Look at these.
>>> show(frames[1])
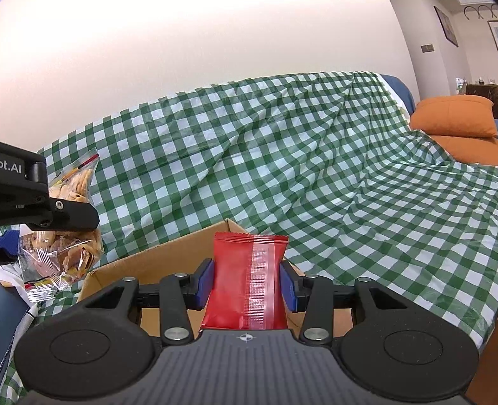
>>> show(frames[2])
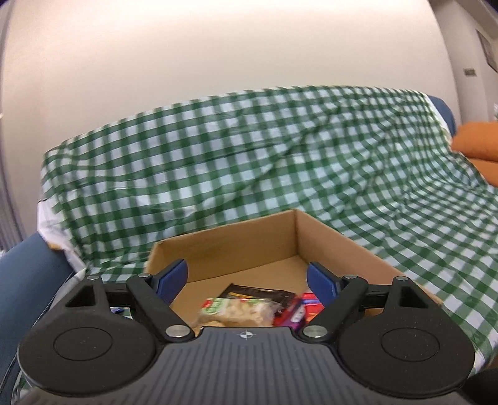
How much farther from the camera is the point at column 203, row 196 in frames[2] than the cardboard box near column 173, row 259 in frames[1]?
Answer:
25.2 cm.
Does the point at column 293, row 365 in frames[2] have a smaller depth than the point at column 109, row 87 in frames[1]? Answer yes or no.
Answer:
Yes.
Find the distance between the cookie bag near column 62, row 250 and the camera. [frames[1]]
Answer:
10.7 cm.
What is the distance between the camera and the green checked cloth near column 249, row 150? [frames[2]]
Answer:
67.8 cm.
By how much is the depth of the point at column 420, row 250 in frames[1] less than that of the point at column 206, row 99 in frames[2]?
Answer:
30.6 cm.
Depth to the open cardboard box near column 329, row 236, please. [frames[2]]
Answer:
34.0 cm.
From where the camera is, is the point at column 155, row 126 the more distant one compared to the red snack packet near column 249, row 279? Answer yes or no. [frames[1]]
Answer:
Yes.
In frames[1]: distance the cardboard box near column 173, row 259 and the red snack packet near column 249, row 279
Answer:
30.8 cm.
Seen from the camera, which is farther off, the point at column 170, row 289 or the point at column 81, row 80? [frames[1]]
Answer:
The point at column 81, row 80.
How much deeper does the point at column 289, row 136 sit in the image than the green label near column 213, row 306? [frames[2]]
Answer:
37.8 cm.
